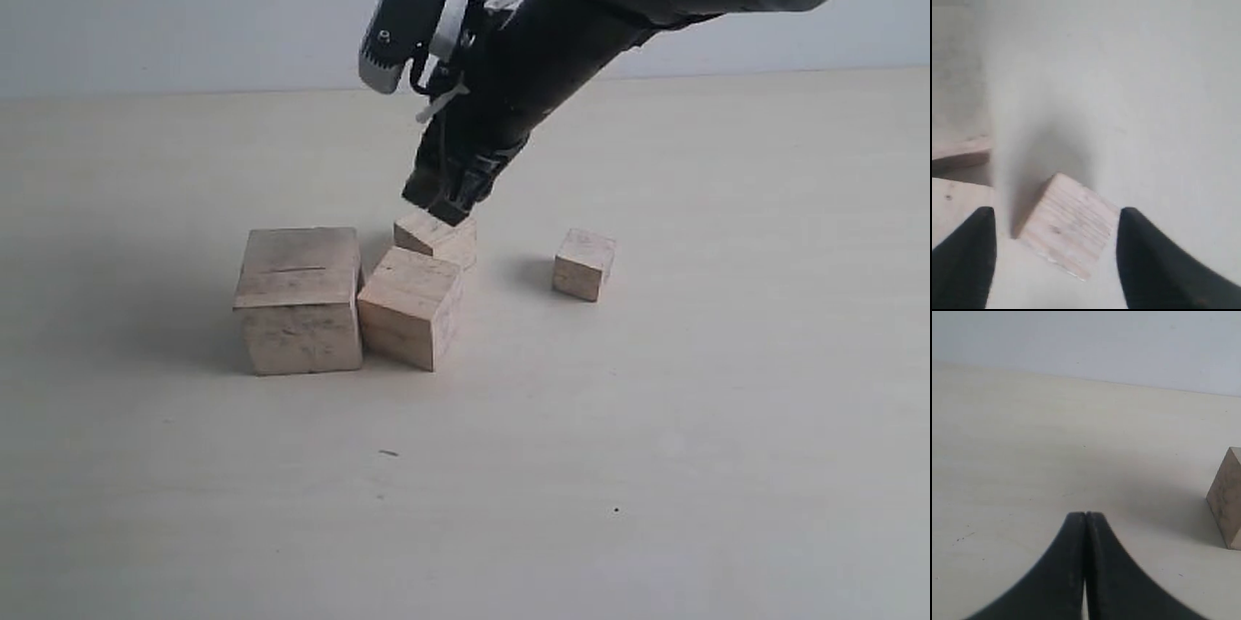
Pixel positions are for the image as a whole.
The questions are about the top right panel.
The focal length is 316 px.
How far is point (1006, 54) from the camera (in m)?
0.267
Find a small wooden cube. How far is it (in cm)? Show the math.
Pixel: (1070, 230)
Edges: (1049, 260), (1092, 192)
Apparent size = sqrt((1092 - 1049)^2 + (260 - 192)^2) = 80 px
True size ≈ 4.9 cm
Depth = focal length * true size / apparent size = 316 * 4.9 / 80 = 19.4 cm
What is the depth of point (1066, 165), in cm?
25.4
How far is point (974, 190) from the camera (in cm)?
17.5
